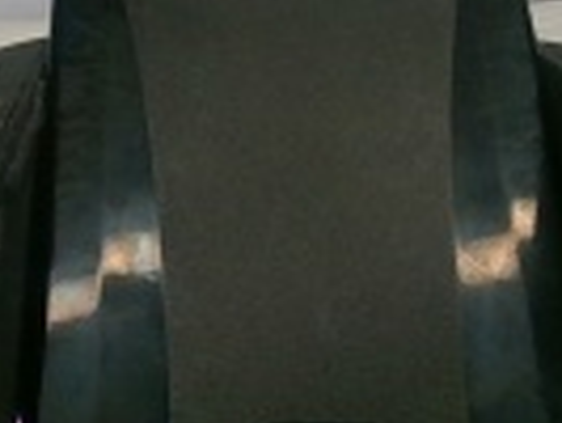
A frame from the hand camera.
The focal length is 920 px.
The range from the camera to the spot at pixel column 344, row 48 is 8.4 cm.
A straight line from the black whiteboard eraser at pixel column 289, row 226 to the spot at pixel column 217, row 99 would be 1.3 cm long.
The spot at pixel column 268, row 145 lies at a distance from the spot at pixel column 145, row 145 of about 1.1 cm.
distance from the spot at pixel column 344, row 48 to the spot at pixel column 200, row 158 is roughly 1.7 cm
